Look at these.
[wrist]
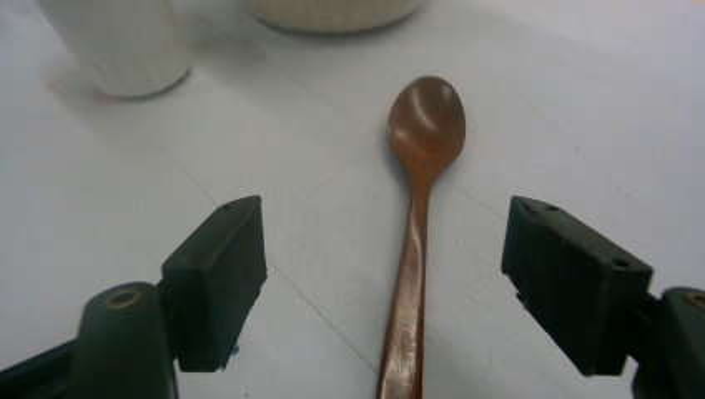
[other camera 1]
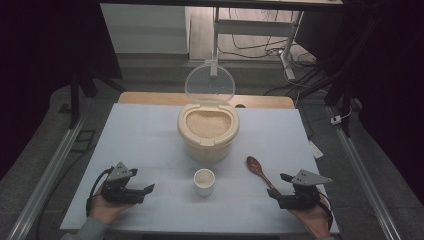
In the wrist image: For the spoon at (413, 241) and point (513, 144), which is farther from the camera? point (513, 144)
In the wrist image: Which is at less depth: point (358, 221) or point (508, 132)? point (358, 221)
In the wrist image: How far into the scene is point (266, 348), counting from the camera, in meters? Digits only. 0.139
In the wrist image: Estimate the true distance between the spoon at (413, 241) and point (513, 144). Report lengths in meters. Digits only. 0.091
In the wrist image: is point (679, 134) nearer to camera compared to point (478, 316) nope
